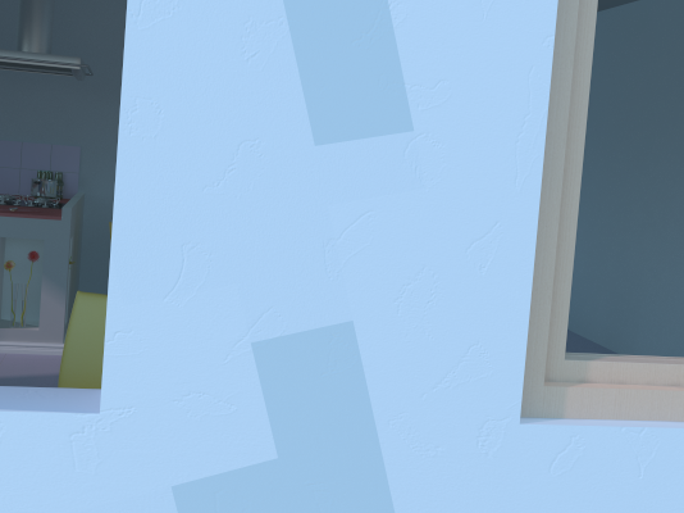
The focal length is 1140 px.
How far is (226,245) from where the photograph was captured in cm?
198

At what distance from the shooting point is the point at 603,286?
323 inches

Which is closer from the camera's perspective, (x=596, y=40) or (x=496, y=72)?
(x=496, y=72)

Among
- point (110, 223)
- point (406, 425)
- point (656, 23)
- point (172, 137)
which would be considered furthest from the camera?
point (656, 23)

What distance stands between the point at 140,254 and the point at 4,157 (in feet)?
21.1

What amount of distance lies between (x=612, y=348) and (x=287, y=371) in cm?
627

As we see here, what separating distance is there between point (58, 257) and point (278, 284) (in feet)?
14.7

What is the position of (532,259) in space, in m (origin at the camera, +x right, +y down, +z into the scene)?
(0.35, 0.01, 2.09)

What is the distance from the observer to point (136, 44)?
6.31ft

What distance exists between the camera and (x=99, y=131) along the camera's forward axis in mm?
8160

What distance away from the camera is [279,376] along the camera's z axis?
6.64ft

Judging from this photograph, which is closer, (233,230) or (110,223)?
(233,230)

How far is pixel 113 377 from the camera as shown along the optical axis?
1.97m

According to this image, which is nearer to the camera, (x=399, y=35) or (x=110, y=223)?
(x=399, y=35)

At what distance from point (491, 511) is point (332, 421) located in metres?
0.35

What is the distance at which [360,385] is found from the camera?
2051mm

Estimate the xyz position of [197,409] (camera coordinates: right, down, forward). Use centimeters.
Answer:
(-25, 27, 200)

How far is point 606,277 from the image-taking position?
8.16m

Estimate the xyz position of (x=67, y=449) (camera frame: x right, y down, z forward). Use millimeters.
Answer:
(-463, 326, 1969)

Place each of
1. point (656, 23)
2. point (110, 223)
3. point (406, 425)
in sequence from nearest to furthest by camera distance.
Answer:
1. point (406, 425)
2. point (110, 223)
3. point (656, 23)

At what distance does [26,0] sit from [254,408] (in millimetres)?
5520

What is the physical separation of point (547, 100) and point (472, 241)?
295 millimetres

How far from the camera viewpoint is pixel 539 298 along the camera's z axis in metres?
2.16
